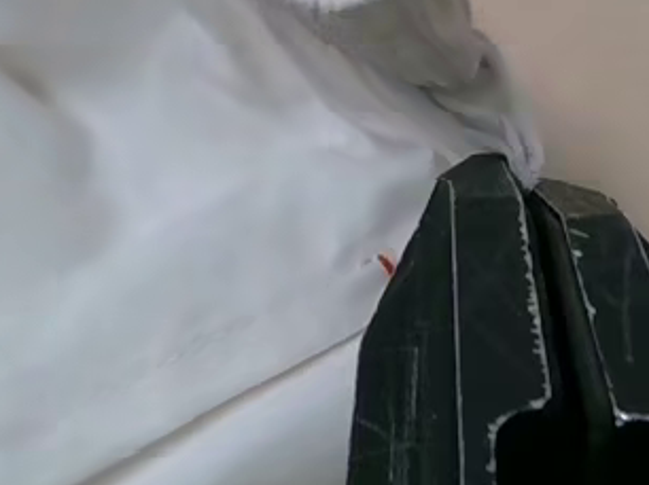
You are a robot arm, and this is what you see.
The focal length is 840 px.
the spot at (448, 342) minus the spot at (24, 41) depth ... -129 millimetres
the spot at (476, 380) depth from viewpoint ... 61 millimetres
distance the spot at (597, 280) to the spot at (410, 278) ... 15 millimetres
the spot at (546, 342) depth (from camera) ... 63 millimetres
